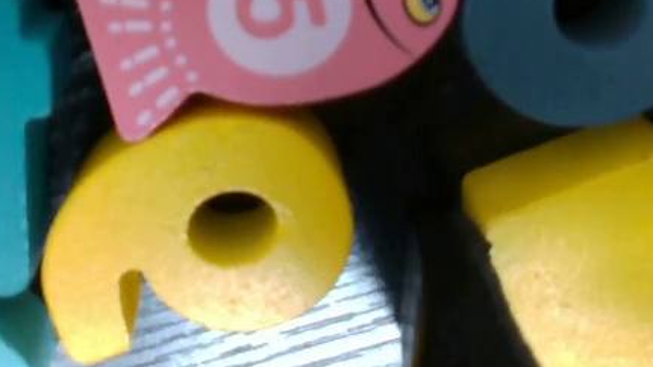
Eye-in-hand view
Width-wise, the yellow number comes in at 1.4 inches.
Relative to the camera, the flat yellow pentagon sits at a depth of 4.2 inches.
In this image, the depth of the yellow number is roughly 4.4 inches.
